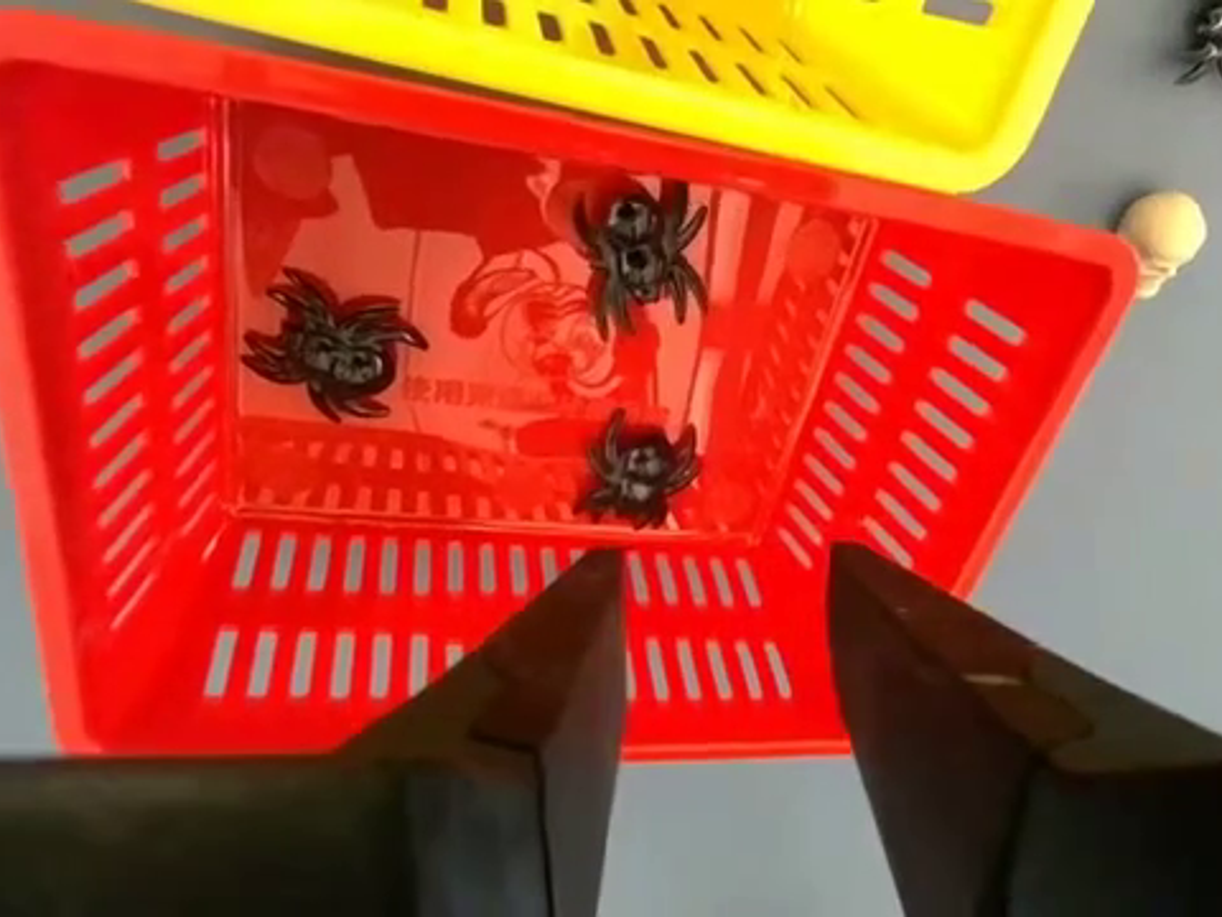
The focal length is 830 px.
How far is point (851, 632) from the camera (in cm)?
9.4
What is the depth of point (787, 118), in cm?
10.2
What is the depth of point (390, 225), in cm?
15.3
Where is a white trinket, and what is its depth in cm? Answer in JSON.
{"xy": [1159, 230], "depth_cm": 17.8}
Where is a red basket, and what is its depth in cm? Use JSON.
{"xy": [136, 510], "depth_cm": 13.3}
